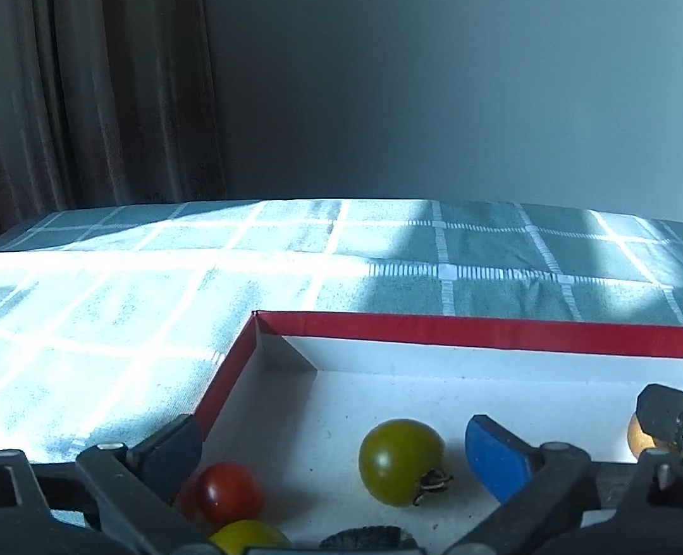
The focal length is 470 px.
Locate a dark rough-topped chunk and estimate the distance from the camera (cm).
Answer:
(363,536), 12.6 cm

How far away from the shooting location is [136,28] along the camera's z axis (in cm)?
87.1

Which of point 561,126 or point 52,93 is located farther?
point 561,126

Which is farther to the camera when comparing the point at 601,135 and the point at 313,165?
the point at 313,165

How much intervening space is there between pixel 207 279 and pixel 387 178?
775mm

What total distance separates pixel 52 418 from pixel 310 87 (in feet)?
3.139

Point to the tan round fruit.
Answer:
(637, 436)

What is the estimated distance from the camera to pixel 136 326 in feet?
0.954

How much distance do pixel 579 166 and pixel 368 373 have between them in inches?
33.03

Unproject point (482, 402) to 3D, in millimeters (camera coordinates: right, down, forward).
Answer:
(69, 60, 218)

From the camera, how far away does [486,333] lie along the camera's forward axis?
228 mm

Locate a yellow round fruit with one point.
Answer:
[246, 538]

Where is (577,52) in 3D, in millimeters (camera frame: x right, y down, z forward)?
(463, -449, 770)

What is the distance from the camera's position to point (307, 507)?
17.2 centimetres

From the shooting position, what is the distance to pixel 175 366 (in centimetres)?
25.4

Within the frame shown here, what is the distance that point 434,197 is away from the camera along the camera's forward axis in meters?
1.029

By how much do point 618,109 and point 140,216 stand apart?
2.856 feet

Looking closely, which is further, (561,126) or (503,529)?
(561,126)

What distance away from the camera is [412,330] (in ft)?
0.766

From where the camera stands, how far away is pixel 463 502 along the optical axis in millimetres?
170
